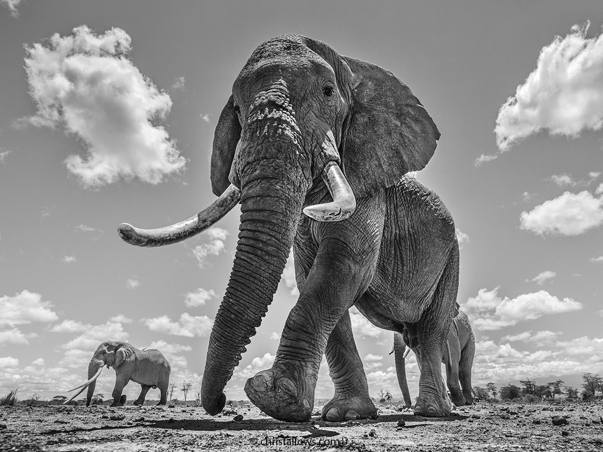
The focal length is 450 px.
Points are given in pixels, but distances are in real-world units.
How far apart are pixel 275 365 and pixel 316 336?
0.65 meters

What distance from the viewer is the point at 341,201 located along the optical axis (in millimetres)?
5443

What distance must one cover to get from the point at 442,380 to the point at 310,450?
649 centimetres

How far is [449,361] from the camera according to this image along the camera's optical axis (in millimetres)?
15722

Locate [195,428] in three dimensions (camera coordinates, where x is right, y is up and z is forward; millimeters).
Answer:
(-1237, -2367, 5279)

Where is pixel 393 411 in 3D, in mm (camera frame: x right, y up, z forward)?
(2301, -4645, 11296)

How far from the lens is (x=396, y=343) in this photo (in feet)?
56.7

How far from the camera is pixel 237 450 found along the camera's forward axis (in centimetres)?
364

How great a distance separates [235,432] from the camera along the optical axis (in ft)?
15.8

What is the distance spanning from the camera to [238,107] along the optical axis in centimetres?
709

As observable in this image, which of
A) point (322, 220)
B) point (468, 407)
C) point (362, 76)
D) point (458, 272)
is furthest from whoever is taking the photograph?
point (468, 407)

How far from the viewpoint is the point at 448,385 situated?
16292 mm

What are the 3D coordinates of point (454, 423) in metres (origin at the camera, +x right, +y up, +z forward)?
(2.22, -2.85, 6.50)

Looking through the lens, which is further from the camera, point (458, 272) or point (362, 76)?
point (458, 272)

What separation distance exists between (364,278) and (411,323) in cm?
400

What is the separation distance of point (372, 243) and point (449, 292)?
4288mm

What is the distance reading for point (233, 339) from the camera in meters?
5.39

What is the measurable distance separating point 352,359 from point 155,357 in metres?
18.4

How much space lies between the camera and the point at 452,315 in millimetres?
10564

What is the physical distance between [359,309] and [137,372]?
53.9 feet

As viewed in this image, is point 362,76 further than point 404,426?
Yes

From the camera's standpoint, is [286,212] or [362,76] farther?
[362,76]

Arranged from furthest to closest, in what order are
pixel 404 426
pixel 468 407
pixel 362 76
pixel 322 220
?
pixel 468 407, pixel 362 76, pixel 404 426, pixel 322 220
